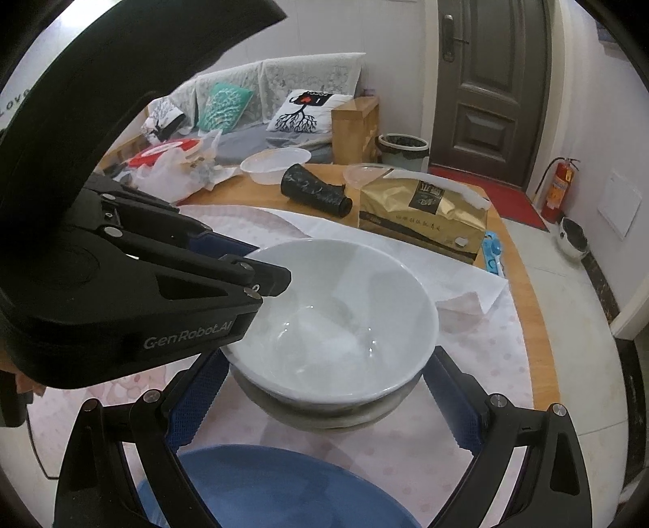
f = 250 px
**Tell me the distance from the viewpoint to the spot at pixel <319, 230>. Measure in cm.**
31.8

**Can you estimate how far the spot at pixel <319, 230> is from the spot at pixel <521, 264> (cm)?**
29.6

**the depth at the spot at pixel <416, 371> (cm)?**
9.6

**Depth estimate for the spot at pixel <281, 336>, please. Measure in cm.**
16.0

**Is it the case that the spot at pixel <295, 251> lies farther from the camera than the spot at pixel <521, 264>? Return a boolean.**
False

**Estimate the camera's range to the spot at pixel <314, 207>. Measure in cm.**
37.0

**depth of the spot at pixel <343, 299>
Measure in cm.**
17.8

